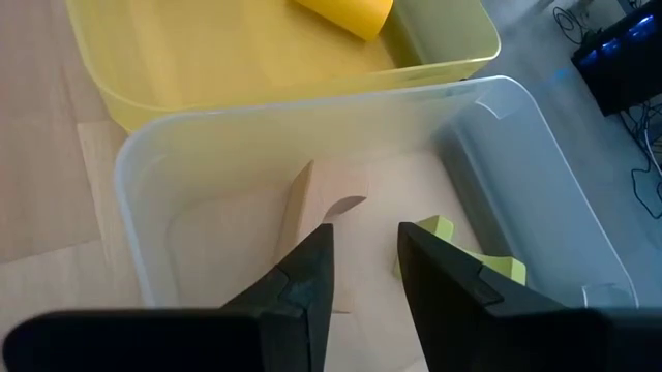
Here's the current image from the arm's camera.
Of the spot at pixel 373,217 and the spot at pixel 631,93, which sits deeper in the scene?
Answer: I'd go with the spot at pixel 631,93.
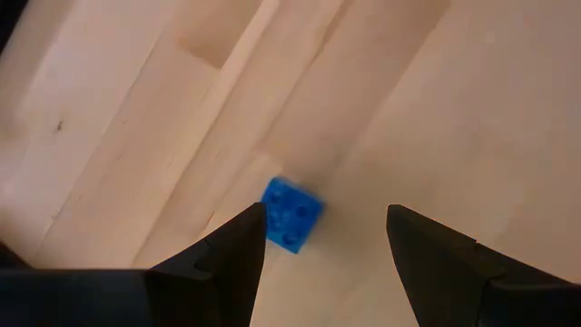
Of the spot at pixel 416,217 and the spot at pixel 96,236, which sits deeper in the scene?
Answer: I'd go with the spot at pixel 96,236.
